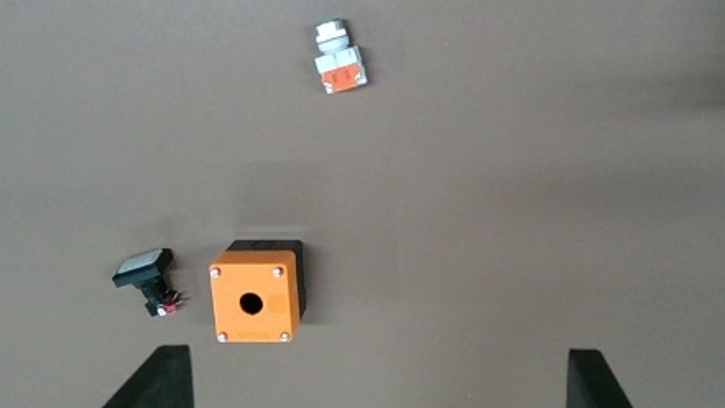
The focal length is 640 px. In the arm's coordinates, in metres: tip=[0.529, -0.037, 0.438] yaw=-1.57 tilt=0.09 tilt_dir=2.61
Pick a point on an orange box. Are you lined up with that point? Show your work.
Orange box: at (258, 275)
Going straight down, the gripper lands at: (430, 131)
Offset right in the image ≈ -0.155 m
Offset up in the image ≈ -0.120 m
Image right, in the arm's axes = (cos(yaw), sin(yaw)) = (cos(-1.57), sin(-1.57)) = (0.001, -1.000)
Image up, in the arm's axes = (-sin(yaw), cos(yaw)) = (1.000, 0.001)
Move = offset right · image right + offset up · image up = -0.155 · (0.001, -1.000) + (-0.120) · (1.000, 0.001) = (-0.120, 0.155) m
Goal = tip + move = (0.529, -0.037) + (-0.120, 0.155) = (0.409, 0.118) m
Distance to move = √((-0.120)² + 0.155²) = 0.196 m
Lined up (within 0.02 m)? 0.196 ≥ 0.02, so no
